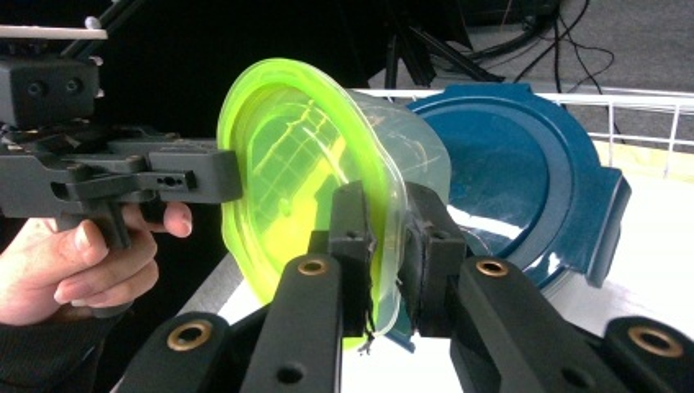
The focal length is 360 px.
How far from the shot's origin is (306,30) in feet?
4.39

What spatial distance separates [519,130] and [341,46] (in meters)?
1.43

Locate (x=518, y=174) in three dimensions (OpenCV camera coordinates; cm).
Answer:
(8.3, -1.1, 17.2)

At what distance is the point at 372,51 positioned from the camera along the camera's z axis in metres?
1.61

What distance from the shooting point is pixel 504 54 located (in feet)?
5.18

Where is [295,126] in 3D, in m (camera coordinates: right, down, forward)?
(-0.018, -0.025, 0.129)

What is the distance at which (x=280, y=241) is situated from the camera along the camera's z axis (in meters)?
0.17

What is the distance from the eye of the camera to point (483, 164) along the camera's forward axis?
186mm

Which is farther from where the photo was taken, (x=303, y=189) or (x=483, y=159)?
(x=483, y=159)

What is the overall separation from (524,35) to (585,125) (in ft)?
1.89

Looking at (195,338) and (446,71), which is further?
(446,71)

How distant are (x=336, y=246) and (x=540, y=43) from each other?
5.863 feet

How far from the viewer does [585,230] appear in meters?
0.14

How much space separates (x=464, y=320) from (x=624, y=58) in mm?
1624

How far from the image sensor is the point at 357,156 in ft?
0.33

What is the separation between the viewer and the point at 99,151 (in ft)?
0.62

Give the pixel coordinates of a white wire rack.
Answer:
[653, 102]

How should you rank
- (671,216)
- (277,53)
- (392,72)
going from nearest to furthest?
(671,216) < (277,53) < (392,72)
